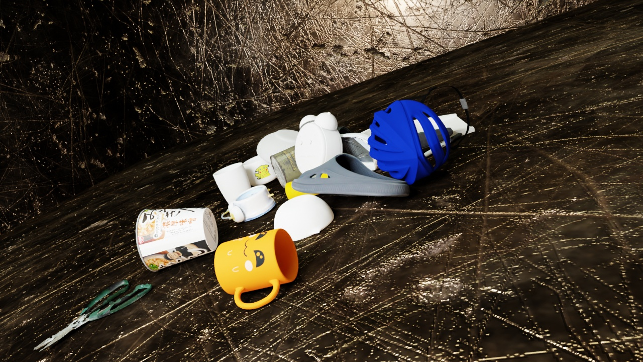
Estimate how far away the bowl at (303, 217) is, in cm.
84.2
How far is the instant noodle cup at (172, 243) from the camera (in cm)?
90.2
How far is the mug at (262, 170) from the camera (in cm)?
130.2
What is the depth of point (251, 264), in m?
0.618
